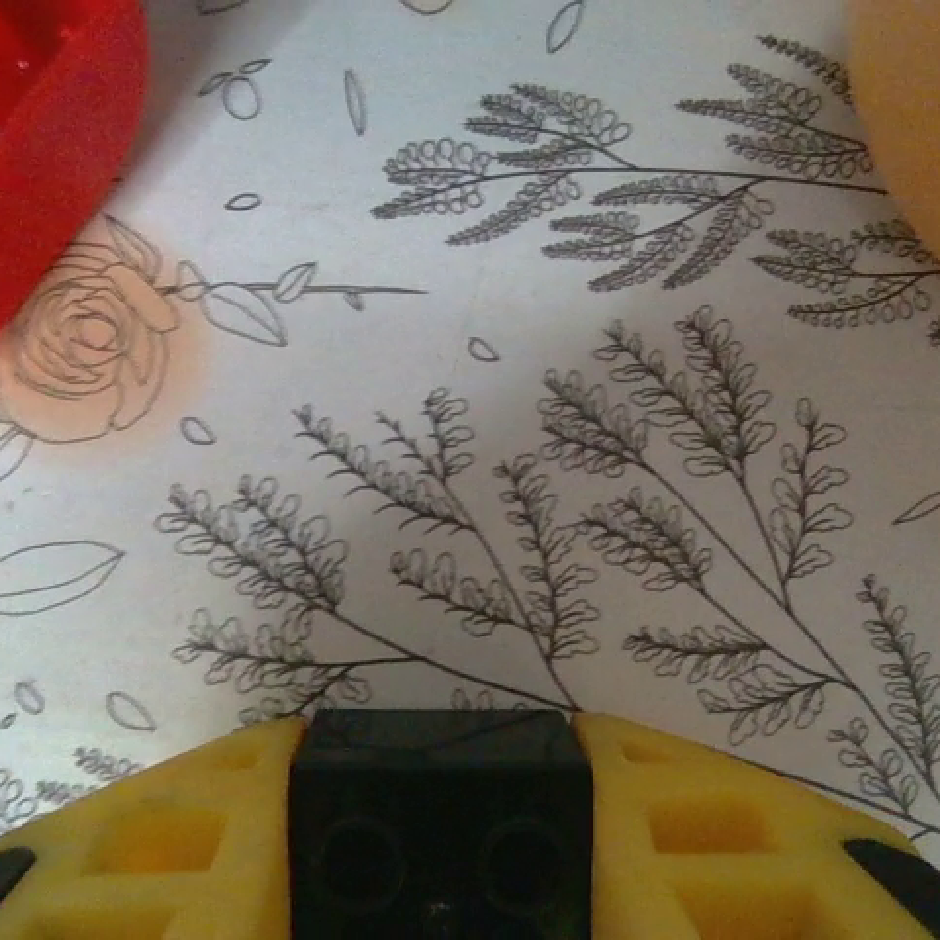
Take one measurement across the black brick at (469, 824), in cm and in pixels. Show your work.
Real span ≈ 3.2 cm
Edge pixels: (288, 824), (592, 824)
Apparent span = 592 - 288 = 304 px
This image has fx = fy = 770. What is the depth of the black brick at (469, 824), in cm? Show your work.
Distance = focal length · real span / apparent span = 770 · 3.2 / 304 = 8.1 cm
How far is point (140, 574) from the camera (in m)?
0.097
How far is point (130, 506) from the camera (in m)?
0.097
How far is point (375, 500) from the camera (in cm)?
9.7
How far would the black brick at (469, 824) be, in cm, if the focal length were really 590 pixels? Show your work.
Distance = focal length · real span / apparent span = 590 · 3.2 / 304 = 6.2 cm
